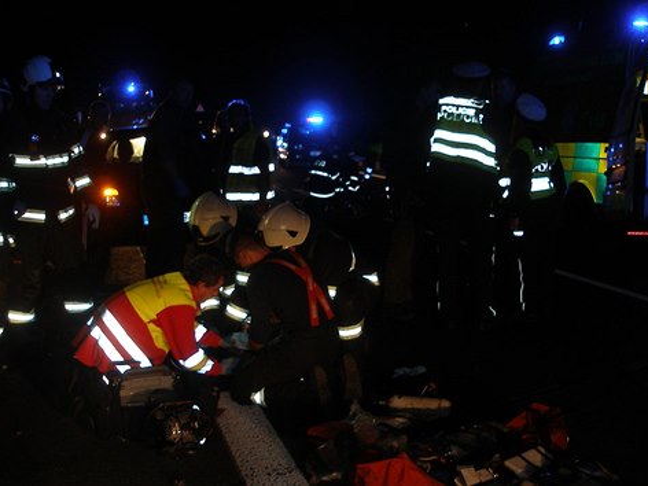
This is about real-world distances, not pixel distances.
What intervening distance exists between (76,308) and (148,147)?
5.89ft

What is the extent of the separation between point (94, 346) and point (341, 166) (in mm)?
8656

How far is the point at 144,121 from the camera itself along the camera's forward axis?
1059cm

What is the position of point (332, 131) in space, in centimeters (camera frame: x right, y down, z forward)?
(21, -262, 1822)

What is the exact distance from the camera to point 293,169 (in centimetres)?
2106

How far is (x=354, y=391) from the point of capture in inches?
196

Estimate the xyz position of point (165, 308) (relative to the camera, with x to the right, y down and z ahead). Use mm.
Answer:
(-902, 371, 4423)

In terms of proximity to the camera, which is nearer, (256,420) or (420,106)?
(256,420)

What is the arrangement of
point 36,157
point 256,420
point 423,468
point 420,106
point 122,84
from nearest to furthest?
point 423,468 < point 256,420 < point 36,157 < point 420,106 < point 122,84

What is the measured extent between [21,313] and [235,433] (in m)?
2.14

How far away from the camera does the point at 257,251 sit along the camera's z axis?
5.19 m

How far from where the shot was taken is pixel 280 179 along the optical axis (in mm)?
20543

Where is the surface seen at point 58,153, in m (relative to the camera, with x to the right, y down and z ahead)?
(-1.96, -0.66, 5.74)

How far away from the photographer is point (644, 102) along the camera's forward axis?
8974mm

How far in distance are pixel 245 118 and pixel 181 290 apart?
12.1 feet

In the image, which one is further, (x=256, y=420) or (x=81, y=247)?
(x=81, y=247)

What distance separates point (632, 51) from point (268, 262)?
18.1ft

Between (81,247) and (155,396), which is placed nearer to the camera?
(155,396)

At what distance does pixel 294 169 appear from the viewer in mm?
20950

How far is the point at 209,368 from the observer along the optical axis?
469cm

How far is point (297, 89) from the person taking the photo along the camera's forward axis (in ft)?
144

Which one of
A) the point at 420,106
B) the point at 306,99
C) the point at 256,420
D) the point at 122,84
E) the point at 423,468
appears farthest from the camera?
the point at 306,99

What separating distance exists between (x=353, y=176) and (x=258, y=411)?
28.0 feet
